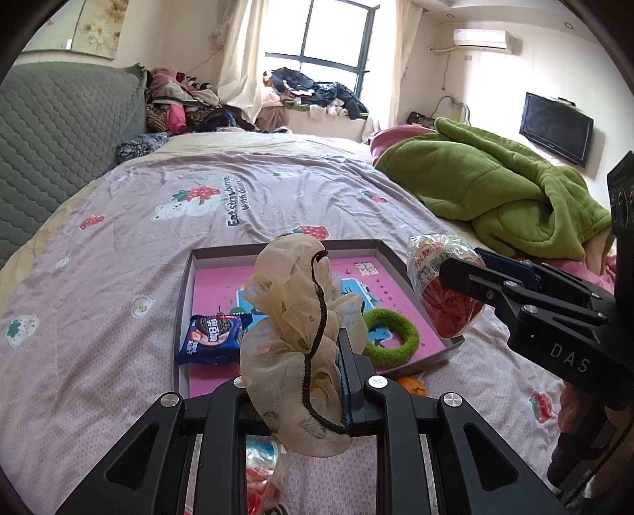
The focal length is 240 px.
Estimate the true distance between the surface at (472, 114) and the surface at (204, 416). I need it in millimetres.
3310
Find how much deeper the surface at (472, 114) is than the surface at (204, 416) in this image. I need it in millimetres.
1910
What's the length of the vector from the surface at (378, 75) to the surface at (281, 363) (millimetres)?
3537
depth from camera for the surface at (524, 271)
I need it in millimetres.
123
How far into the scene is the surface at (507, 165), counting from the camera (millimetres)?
537
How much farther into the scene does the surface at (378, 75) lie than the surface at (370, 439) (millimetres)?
2164
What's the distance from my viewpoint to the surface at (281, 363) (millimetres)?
79
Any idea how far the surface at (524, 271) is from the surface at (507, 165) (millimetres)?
708
